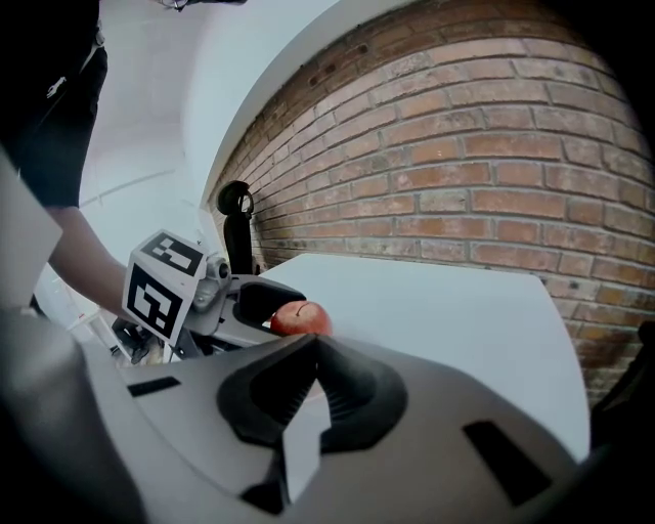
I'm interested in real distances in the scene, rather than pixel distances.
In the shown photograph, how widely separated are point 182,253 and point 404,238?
44.5cm

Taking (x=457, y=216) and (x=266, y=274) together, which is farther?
(x=266, y=274)

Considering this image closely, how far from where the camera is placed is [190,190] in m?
1.666

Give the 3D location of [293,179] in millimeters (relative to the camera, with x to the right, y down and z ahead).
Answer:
(-126, -326, 577)

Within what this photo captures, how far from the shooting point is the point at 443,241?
12.62 inches

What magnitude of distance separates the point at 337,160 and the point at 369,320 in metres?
0.445

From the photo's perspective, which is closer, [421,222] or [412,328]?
[412,328]

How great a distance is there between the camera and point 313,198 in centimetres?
54.5

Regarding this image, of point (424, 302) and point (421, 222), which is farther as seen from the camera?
point (421, 222)

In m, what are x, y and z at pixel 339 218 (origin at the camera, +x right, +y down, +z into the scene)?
(0.049, -0.141, 0.507)

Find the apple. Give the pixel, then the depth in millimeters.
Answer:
(301, 319), 157 millimeters

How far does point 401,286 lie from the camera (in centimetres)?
31.7

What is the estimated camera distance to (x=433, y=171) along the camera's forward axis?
27.7cm

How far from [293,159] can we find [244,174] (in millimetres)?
500

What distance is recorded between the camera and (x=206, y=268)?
14.0 cm

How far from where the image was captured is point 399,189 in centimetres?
34.6

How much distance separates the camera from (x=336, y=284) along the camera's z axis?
15.64 inches

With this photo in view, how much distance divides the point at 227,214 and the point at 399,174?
0.683 metres
